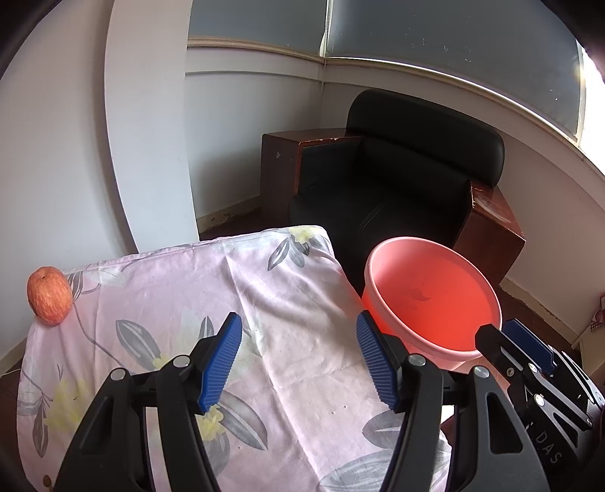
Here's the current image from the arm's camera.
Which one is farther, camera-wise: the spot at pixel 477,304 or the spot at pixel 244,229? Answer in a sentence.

Comparing the spot at pixel 244,229 and the spot at pixel 477,304, the more distant object is the spot at pixel 244,229.

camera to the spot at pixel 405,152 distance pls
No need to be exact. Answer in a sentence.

The estimated depth of the spot at pixel 405,152 from the camera is 91 centimetres.

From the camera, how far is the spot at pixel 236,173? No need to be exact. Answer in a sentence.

From where the picture was taken, the spot at pixel 236,173 is about 119 centimetres away.

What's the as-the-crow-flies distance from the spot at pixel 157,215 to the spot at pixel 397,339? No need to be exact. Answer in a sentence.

Measured in 3D, the distance from the spot at pixel 157,215 to the spot at pixel 397,339 is 88 centimetres.

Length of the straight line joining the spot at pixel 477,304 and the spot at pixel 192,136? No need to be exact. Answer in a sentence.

The actual distance between the spot at pixel 477,304 and the spot at pixel 192,136 is close to 116 centimetres.

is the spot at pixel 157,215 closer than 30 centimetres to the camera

no

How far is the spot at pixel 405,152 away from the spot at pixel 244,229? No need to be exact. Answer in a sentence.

In the real scene, the spot at pixel 405,152 and the spot at pixel 244,229 are separated by 90 centimetres, point to point.

